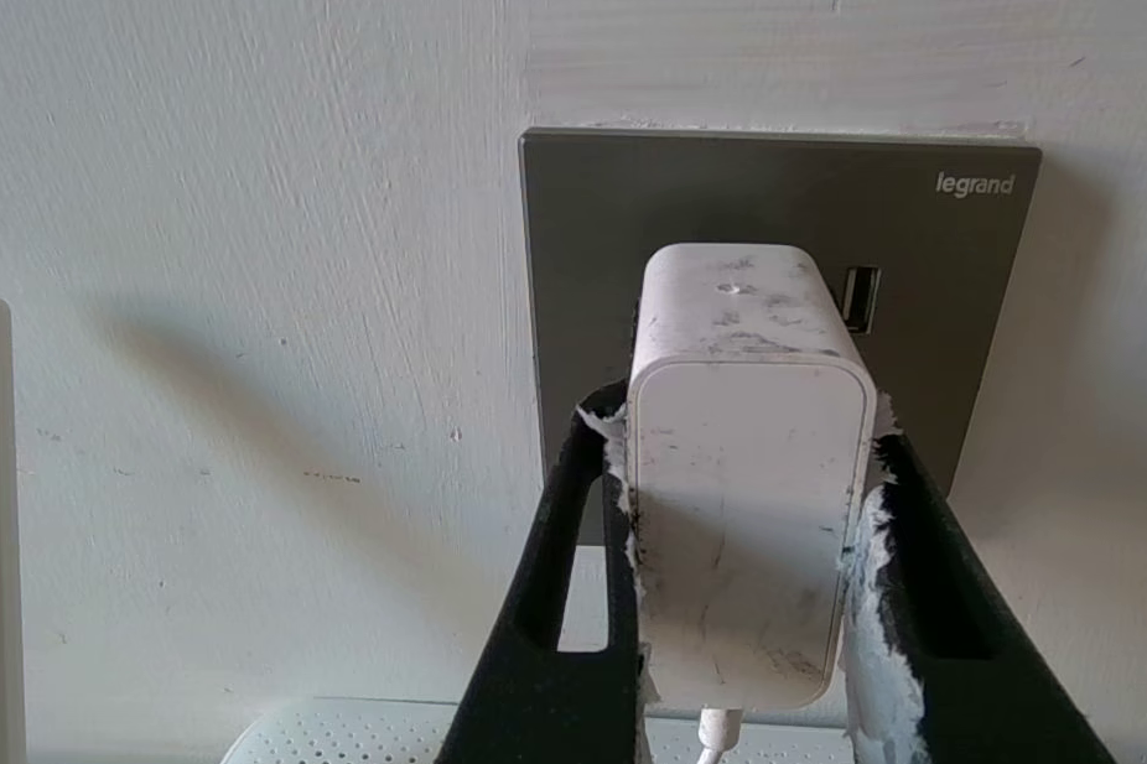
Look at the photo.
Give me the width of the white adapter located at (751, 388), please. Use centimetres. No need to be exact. 3 cm.
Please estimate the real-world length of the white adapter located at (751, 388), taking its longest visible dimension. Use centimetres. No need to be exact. 7 cm.
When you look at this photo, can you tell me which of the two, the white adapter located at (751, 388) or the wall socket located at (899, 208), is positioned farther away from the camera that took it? The wall socket.
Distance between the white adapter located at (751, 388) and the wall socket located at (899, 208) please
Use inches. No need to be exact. 3 in.
